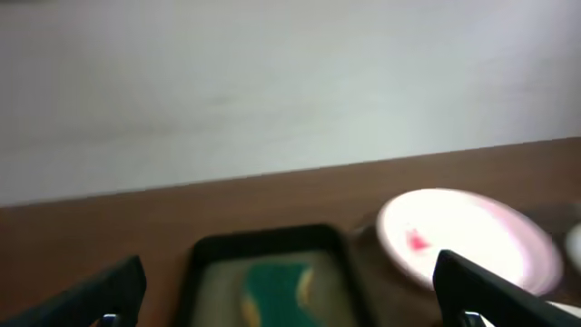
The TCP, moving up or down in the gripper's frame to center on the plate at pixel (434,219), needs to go 18.3 cm down.
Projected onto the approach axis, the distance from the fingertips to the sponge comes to 15.3 cm.
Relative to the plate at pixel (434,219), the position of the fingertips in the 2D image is lower.
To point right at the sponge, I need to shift 1.5 cm left and 17.7 cm down.
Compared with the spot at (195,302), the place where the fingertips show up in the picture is higher.
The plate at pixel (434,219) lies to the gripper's right.
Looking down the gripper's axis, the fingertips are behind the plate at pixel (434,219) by 27.2 cm.
